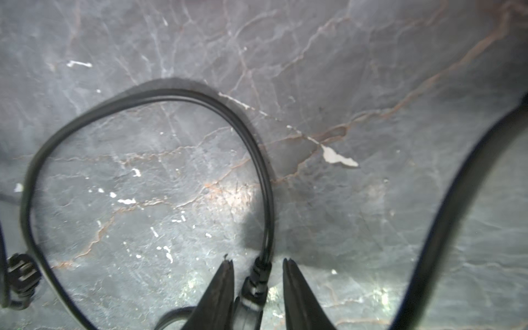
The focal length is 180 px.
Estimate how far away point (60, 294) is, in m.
0.171
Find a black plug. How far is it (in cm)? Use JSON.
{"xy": [250, 301], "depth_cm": 9.5}
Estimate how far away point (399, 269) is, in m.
0.089
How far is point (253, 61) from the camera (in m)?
0.076
